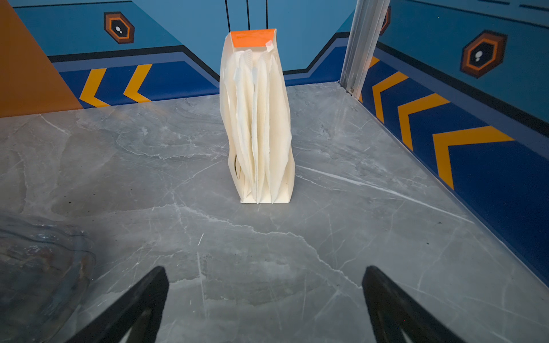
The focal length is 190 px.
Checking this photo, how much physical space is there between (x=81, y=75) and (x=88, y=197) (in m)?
0.28

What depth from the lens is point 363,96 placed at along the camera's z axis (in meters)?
0.45

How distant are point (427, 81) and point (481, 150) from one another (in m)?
0.12

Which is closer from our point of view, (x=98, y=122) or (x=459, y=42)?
(x=459, y=42)

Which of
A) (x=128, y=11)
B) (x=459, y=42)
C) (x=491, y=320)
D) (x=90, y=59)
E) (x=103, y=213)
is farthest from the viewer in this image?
(x=90, y=59)

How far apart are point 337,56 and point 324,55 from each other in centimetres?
3.1

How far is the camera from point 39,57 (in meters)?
0.34

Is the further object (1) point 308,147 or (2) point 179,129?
(2) point 179,129

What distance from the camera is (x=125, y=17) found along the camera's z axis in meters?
0.33

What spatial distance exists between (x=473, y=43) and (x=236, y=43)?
0.953 feet

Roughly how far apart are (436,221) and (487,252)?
0.04 metres

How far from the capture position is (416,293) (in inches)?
6.22

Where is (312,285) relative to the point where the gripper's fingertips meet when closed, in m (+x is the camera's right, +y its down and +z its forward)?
(0.039, 0.044, 0.068)

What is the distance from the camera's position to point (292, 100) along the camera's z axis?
0.38 metres

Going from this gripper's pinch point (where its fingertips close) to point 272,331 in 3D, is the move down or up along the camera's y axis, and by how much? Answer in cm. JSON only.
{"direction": "down", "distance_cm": 6.5}

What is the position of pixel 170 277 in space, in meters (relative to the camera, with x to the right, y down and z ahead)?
(-0.085, 0.092, 0.169)

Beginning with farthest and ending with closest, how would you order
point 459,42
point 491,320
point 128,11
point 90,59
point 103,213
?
point 90,59
point 128,11
point 459,42
point 103,213
point 491,320

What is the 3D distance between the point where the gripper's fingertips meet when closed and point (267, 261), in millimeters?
88

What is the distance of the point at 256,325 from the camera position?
14.6cm

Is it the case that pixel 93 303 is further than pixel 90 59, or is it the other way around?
pixel 90 59

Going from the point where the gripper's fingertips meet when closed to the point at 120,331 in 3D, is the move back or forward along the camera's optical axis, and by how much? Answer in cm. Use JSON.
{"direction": "back", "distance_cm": 3.1}

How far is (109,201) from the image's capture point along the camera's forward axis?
0.736 feet

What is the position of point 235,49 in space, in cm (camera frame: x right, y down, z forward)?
(-3.2, -10.8, 19.1)

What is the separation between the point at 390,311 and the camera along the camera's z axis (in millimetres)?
77

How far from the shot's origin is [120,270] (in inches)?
6.86

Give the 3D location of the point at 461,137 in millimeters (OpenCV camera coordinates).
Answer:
(263, -36, 262)

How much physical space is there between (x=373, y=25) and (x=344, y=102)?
15.4cm
